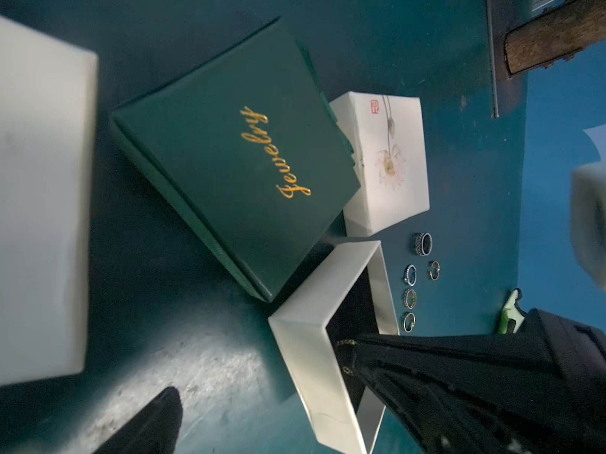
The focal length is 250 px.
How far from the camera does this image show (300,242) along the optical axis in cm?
12.2

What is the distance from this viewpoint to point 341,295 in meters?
0.130

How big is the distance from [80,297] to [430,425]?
4.52 inches

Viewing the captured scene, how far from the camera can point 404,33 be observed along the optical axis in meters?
0.230

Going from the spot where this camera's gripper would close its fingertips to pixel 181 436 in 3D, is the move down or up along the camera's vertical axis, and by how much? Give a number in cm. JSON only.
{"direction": "down", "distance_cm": 4.2}

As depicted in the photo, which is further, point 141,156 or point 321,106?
point 321,106

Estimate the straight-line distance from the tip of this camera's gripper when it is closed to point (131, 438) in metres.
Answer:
0.053

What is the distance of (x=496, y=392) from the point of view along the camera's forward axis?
0.338 ft

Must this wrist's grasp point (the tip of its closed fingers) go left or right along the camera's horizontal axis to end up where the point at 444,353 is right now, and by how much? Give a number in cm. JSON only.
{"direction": "right", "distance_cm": 7.0}

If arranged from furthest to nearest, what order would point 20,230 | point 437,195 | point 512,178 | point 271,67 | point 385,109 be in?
point 512,178 > point 437,195 > point 385,109 > point 271,67 > point 20,230

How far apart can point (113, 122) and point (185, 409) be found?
12.3 cm

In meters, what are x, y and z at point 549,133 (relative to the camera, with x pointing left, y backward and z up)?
(-0.442, -0.465, 0.157)

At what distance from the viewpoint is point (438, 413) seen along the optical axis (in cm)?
7.6

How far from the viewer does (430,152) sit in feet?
0.872

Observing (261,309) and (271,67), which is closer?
(271,67)

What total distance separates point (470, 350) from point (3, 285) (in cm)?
17.1

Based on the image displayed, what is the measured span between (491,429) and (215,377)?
127 millimetres

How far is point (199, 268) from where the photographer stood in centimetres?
12.6

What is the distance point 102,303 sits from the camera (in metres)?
0.102

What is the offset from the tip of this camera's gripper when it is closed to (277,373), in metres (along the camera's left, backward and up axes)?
(0.016, -0.062, -0.031)

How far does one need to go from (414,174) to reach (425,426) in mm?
163

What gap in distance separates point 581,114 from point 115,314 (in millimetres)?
685

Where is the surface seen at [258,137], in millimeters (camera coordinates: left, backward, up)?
(19, -107, 35)

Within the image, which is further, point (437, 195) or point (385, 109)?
point (437, 195)

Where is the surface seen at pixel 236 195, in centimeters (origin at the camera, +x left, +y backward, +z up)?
(2.7, -10.2, 1.1)

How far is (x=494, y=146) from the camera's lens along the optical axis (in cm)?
38.2

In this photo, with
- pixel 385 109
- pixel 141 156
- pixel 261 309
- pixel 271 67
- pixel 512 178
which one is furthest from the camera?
pixel 512 178
